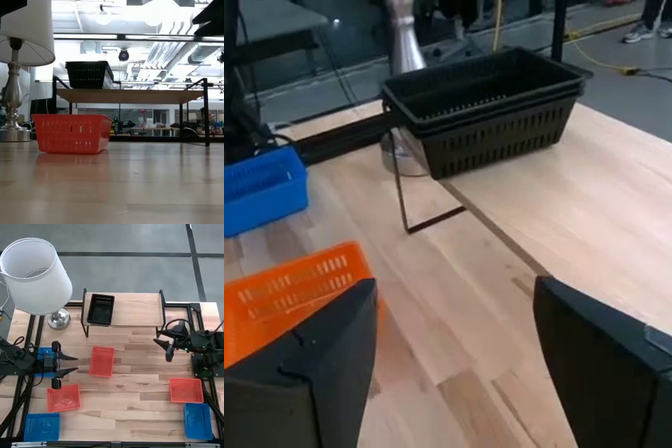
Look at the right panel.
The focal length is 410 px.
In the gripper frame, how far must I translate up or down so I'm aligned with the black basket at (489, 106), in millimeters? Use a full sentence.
In the gripper's own frame, the black basket at (489, 106)'s up/down displacement from the approach line is 32 millimetres up.
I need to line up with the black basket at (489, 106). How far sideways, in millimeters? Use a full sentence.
The lateral shift required before the jaws line up with the black basket at (489, 106) is 41 millimetres right.
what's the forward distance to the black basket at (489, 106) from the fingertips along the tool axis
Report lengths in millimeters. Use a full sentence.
Moving straight along its axis, the tool tip reaches the level of the black basket at (489, 106) after 237 millimetres.
